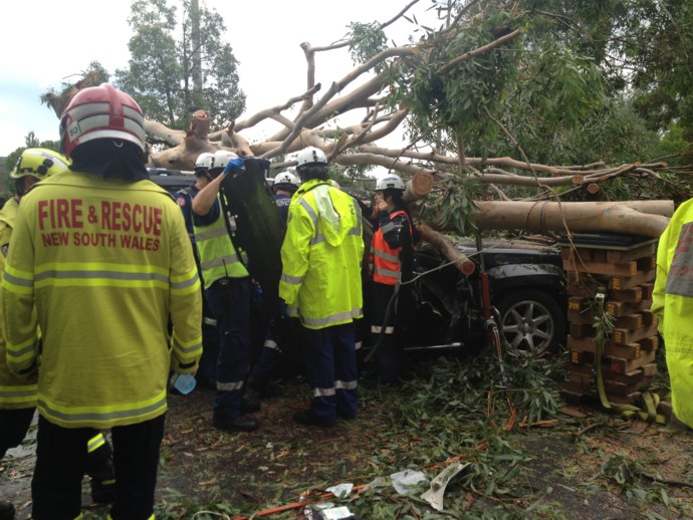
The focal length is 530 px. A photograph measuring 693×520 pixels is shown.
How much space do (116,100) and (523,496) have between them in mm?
2953

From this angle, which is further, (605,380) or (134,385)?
(605,380)

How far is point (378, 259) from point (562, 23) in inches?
155

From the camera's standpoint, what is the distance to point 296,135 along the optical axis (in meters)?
6.79

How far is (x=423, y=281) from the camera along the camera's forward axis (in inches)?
198

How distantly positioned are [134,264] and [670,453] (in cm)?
368

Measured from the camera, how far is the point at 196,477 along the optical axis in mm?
3367

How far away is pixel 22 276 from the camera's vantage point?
204 cm

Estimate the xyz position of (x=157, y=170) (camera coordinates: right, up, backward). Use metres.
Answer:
(-2.09, 0.99, -5.91)

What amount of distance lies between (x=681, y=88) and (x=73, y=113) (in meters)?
10.3

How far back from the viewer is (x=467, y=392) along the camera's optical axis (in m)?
4.52

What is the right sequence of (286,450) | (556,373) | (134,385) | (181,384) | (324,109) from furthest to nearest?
(324,109) → (556,373) → (286,450) → (181,384) → (134,385)

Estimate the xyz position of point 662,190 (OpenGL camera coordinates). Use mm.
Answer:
(3395, 750, -5746)

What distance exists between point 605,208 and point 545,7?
9.14ft

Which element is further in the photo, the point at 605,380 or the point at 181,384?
the point at 605,380

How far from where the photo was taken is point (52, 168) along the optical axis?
10.0 feet

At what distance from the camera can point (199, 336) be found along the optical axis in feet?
7.84

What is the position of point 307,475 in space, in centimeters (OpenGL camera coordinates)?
(-25, -137, -340)

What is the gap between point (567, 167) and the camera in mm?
6094

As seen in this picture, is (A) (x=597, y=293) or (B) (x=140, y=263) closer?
(B) (x=140, y=263)

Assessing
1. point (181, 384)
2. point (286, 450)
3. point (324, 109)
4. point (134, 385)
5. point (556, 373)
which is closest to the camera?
point (134, 385)

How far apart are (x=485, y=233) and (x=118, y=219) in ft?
17.8

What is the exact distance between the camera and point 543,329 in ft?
18.0
